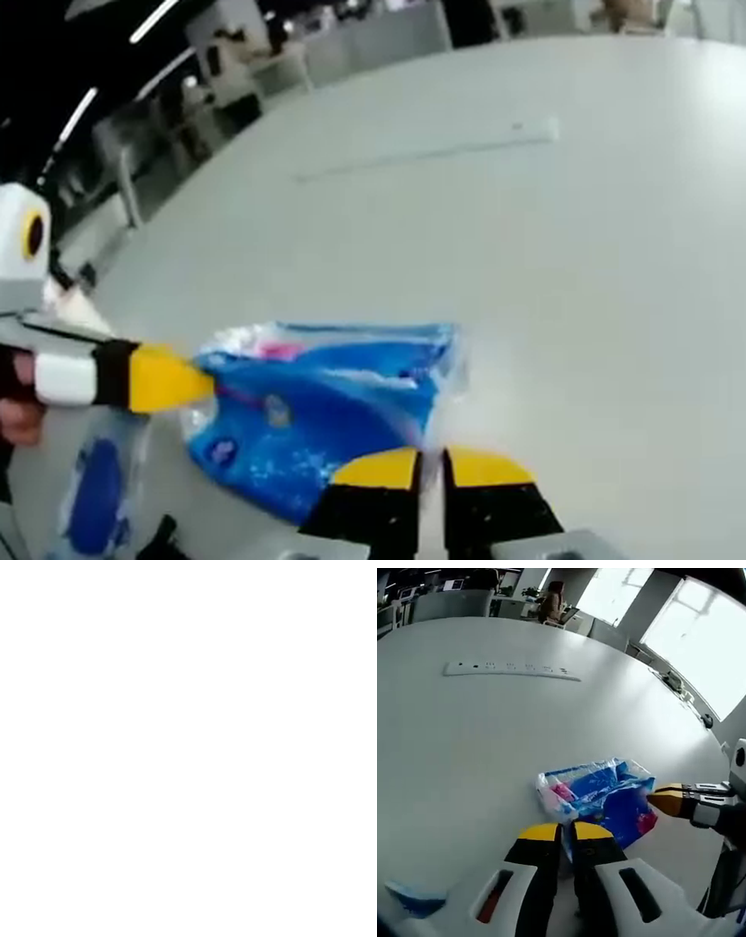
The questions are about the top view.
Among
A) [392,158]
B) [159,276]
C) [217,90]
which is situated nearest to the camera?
[392,158]

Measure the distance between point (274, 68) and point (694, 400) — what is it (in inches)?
118.36

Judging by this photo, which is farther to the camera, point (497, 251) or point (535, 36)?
point (535, 36)

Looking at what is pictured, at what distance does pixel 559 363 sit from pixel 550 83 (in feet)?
1.335

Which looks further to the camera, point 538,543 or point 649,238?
point 649,238

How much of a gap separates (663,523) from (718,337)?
0.299 feet

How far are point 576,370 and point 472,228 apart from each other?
0.120 m

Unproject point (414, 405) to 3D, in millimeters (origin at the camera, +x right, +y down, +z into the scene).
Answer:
(15, 48, 130)

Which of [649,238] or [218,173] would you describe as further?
[218,173]

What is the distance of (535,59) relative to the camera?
48.4 centimetres

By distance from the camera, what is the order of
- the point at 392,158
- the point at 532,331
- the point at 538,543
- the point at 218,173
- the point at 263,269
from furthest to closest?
the point at 218,173 > the point at 392,158 > the point at 263,269 > the point at 532,331 > the point at 538,543

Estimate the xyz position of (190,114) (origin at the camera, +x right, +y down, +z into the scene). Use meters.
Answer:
(-2.166, -1.888, 3.448)

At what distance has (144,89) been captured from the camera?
3356 millimetres

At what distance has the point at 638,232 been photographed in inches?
6.63

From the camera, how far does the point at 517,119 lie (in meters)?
0.326

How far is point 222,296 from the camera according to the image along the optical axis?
11.49 inches

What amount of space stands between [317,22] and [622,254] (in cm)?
372.2

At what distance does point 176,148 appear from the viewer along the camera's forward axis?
12.087 ft

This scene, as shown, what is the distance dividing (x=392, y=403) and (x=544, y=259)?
0.388 feet

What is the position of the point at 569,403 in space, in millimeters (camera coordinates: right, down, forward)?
(80, 52, 126)

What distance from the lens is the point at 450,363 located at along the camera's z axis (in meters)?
0.148

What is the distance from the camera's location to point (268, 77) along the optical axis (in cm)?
244.7

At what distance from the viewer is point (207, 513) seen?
0.492ft
